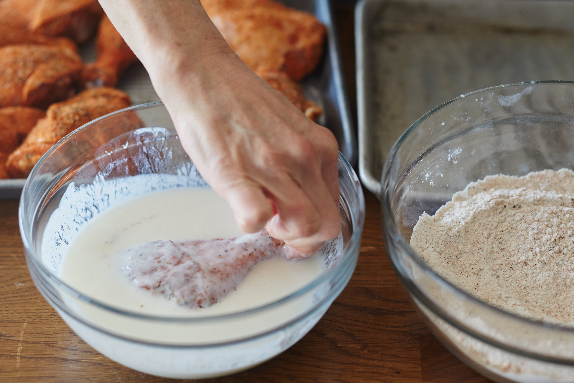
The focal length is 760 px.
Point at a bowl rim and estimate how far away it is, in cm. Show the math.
Pixel: (55, 279)
Endpoints: (21, 234), (351, 265)
Apparent size = sqrt((351 - 21)^2 + (265 - 234)^2) = 331 px
Actual size ≈ 20.1 cm
Distance = focal length * actual size / apparent size = 760 * 20.1 / 331 = 46.2 cm
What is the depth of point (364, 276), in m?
0.591
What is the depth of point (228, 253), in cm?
53.3
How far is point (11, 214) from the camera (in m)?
0.640
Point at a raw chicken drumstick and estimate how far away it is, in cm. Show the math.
Pixel: (202, 264)
Endpoints: (128, 275), (334, 247)
Apparent size = sqrt((334 - 128)^2 + (275 - 247)^2) = 208 px
Actual size ≈ 14.2 cm
Distance = focal length * actual size / apparent size = 760 * 14.2 / 208 = 51.9 cm
